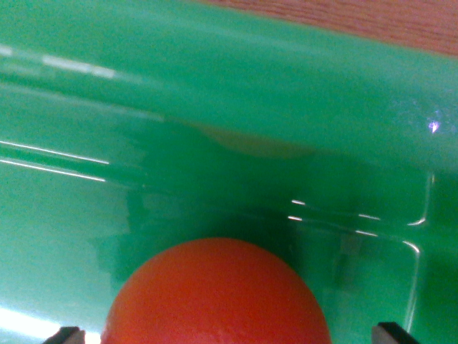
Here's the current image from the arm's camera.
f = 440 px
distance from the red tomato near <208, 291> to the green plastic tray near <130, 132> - 8 centimetres.
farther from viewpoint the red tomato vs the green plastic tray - The green plastic tray.
